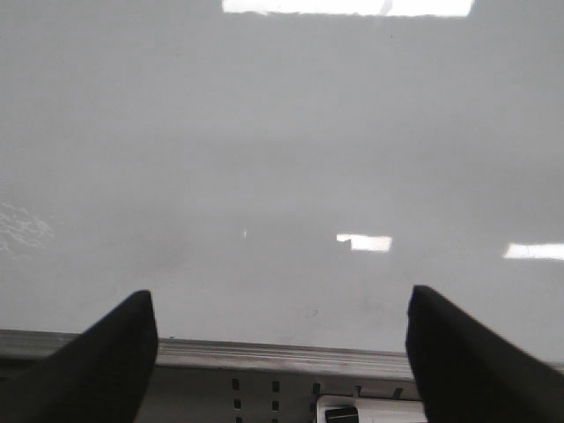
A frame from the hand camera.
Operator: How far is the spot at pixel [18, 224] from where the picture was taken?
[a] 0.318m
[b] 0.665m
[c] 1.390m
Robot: a
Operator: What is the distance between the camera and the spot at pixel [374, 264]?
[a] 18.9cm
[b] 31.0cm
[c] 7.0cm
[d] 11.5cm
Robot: b
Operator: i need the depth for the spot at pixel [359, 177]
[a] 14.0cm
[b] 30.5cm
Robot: b
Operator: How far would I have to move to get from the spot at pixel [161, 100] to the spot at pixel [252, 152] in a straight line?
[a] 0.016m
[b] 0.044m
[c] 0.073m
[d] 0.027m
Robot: c
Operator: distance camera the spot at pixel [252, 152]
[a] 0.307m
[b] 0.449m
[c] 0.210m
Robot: a
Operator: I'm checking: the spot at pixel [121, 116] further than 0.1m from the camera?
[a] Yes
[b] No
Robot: a
